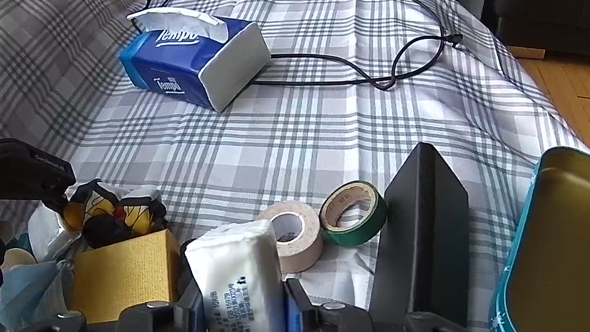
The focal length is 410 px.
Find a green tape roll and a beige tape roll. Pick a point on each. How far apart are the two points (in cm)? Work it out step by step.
Green tape roll: at (351, 193), depth ≈ 29.5 cm
Beige tape roll: at (294, 222), depth ≈ 29.1 cm
Offset in the image plane ≈ 4.8 cm
Depth offset = 29.5 - 29.1 = 0.4 cm
Total distance = sqrt(offset in the image plane^2 + depth offset^2) = sqrt(4.8^2 + 0.4^2) = 4.8 cm
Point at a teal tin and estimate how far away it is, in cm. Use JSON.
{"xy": [582, 303], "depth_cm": 21.3}
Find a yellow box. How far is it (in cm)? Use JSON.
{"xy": [135, 271], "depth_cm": 28.0}
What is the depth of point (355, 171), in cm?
32.5
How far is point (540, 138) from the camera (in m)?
0.333
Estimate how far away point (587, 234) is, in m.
0.243
